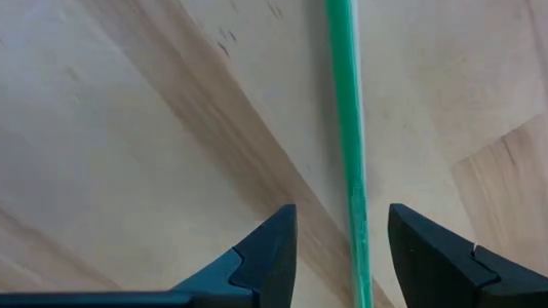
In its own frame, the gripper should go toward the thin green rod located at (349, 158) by 0 cm to the left and 2 cm up.
